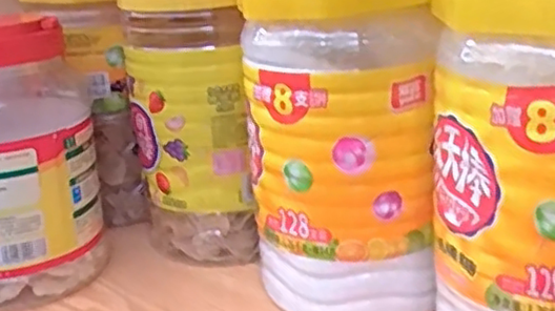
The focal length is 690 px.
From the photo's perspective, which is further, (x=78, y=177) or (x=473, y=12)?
(x=78, y=177)

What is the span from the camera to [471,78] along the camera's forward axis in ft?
1.223

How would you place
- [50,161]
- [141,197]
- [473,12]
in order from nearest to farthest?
[473,12] → [50,161] → [141,197]

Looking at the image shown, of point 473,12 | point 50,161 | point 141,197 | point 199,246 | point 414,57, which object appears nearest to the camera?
point 473,12

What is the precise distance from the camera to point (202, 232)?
1.893 ft

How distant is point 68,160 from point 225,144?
122 millimetres

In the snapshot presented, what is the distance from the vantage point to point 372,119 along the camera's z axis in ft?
1.421

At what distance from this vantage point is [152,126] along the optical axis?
0.553 m

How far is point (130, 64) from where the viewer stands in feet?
1.819

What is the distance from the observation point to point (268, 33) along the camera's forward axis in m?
0.456

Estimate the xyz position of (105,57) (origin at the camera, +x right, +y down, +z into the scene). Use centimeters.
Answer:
(-15.3, -8.8, 60.5)

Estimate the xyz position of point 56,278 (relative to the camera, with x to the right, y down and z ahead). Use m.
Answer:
(-0.173, 0.097, 0.533)

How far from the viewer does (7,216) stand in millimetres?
495

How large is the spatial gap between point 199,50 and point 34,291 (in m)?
0.227

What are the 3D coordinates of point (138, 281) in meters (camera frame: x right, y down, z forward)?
(-0.115, 0.104, 0.568)

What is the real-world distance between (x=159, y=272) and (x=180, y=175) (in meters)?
0.089

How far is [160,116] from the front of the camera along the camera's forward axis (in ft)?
1.777

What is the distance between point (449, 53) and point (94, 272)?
0.336m

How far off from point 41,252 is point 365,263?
24.2cm

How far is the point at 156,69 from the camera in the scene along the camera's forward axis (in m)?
0.543

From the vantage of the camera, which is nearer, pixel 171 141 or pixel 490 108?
pixel 490 108

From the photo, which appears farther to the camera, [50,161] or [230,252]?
[230,252]

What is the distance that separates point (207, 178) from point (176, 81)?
3.18 inches
